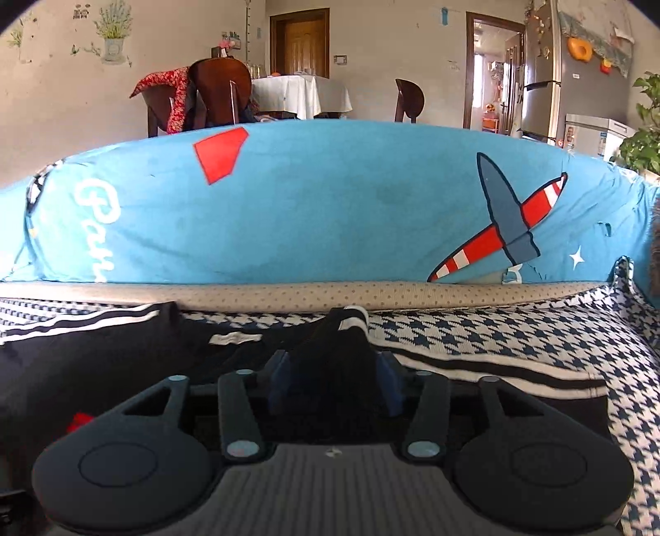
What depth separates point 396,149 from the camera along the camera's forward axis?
0.270m

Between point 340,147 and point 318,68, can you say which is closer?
point 340,147

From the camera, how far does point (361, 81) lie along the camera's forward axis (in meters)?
3.146

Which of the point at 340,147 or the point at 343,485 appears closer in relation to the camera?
the point at 343,485

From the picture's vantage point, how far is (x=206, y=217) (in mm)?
288

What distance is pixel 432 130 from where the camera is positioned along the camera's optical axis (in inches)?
10.57

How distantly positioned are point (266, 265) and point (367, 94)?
3.735 meters

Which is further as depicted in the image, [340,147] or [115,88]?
[115,88]

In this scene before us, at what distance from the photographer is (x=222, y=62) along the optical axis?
1005mm

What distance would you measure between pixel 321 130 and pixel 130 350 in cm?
26.8

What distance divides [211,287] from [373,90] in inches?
148.15

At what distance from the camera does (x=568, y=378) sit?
0.186 meters

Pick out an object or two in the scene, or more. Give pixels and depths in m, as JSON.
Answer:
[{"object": "blue cushion", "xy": [330, 197], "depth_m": 0.282}]

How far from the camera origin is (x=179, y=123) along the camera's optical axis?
45.63 inches

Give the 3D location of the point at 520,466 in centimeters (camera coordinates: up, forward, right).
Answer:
(-3.6, 4.5, 3.7)

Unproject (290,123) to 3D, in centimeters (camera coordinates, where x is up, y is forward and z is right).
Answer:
(16.2, 27.5, -4.2)

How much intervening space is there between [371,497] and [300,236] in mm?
265

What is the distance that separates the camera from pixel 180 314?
26.9 cm
